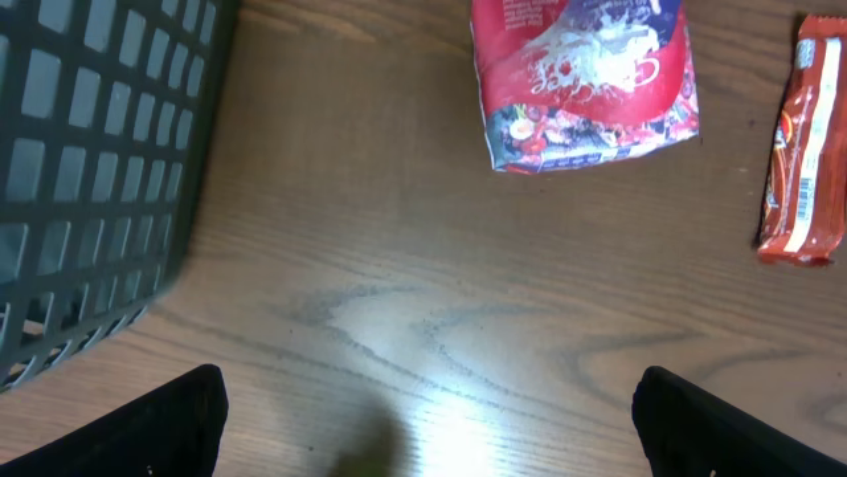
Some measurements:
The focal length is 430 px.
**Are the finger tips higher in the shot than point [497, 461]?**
Yes.

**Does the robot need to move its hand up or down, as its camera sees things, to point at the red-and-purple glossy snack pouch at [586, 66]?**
Up.

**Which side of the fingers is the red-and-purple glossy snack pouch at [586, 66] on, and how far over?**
Right by 0.099 m.

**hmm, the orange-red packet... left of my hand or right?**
Right.

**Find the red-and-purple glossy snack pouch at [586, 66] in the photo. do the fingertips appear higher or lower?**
Lower.

